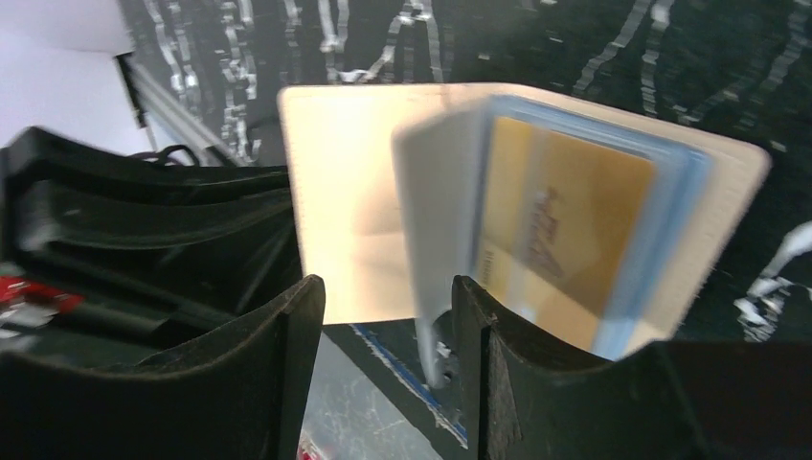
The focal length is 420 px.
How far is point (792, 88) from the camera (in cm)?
9.7
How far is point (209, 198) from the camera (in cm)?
16.0
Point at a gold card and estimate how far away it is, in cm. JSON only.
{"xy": [568, 184], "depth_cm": 12.8}
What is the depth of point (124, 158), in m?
0.152
